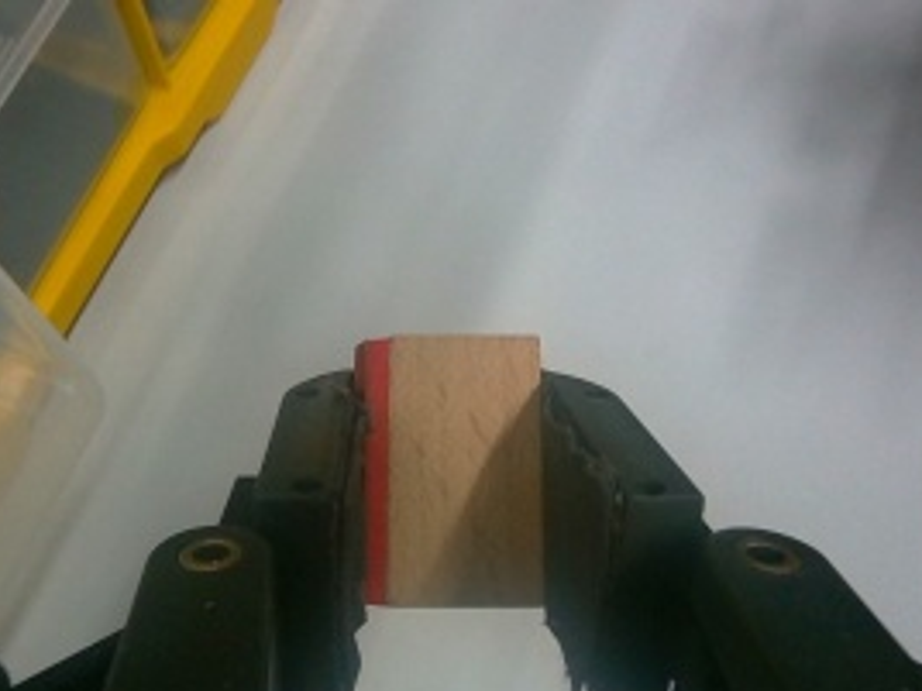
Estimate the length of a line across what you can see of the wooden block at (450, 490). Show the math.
Actual span ≈ 3.1 cm
Edges: (448, 337), (453, 602)
Span in the image = √((453 − 448)² + (602 − 337)²) = 265 px
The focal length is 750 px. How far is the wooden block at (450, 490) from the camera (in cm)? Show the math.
Depth = focal length × actual span ÷ span in the image = 750 × 3.1 ÷ 265 = 8.8 cm
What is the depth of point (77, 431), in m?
0.25
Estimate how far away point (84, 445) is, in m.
0.25
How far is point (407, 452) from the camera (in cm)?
8.8
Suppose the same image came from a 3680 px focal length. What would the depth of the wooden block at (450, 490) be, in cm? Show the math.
Depth = focal length × actual span ÷ span in the image = 3680 × 3.1 ÷ 265 = 43.0 cm
